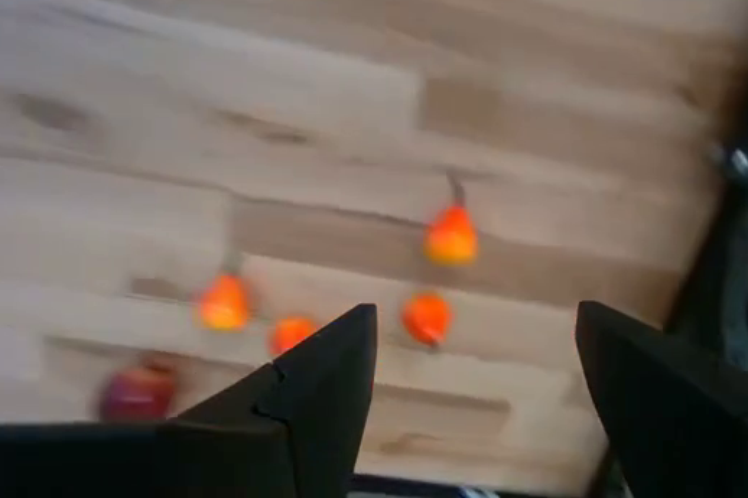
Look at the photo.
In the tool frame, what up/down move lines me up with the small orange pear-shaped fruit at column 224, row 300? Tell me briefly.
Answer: Shift 83 millimetres down.
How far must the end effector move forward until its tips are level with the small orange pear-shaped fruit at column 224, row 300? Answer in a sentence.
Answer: Along the gripper's pointing direction, the small orange pear-shaped fruit at column 224, row 300 lies ahead of the fingertips by 161 millimetres.
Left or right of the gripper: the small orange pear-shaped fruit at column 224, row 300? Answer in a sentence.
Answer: In the photo, the small orange pear-shaped fruit at column 224, row 300 is found to the left of the gripper.
